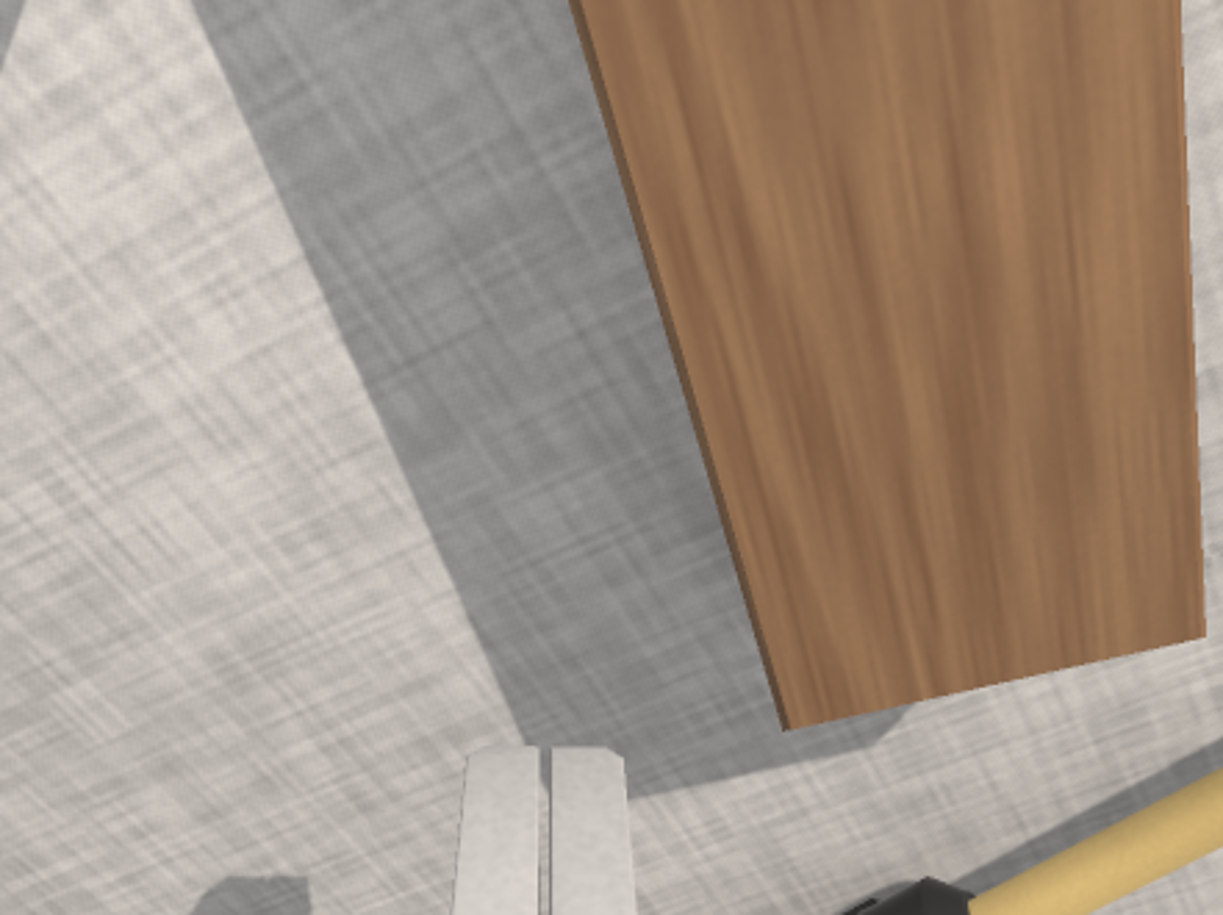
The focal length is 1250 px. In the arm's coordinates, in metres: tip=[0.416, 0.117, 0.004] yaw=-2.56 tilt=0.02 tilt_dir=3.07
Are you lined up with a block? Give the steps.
Block: at (902, 187)
Where the gripper would land: (541, 515)
Gap right in the picture ≈ 0.022 m
Gap up in the picture ≈ 0.038 m
Picture right, in the arm's axes = (cos(yaw), sin(yaw)) = (cos(-2.56), sin(-2.56)) = (-0.836, -0.549)
Picture up, in the arm's axes = (-sin(yaw), cos(yaw)) = (0.549, -0.836)
Move = gap right × picture right + gap up × picture up = 0.022 × (-0.836, -0.549) + 0.038 × (0.549, -0.836) = (0.002, -0.044) m
New position = tip + move = (0.416, 0.117) + (0.002, -0.044) = (0.418, 0.073) m
Distance to move = √(0.002² + (-0.044)²) = 0.044 m
Lined up (within 0.02 m)? 0.044 ≥ 0.02, so no
